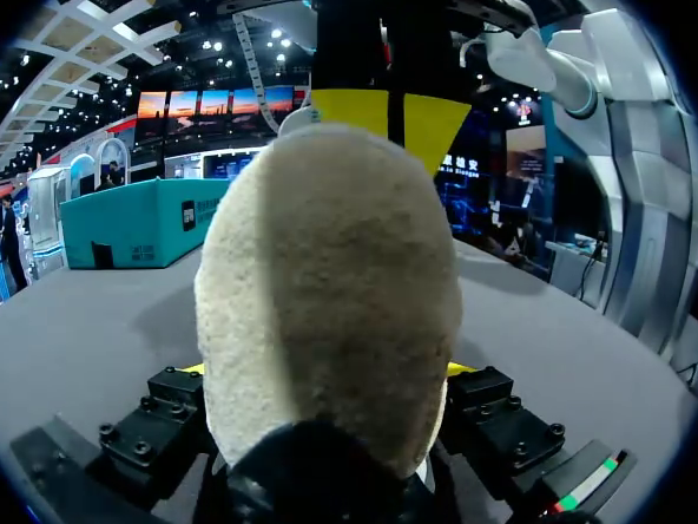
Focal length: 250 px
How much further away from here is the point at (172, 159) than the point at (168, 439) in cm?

About 381 cm.

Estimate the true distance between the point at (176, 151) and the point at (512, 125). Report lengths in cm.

Best guess: 598 cm.

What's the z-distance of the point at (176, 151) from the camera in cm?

Looks like 382 cm.

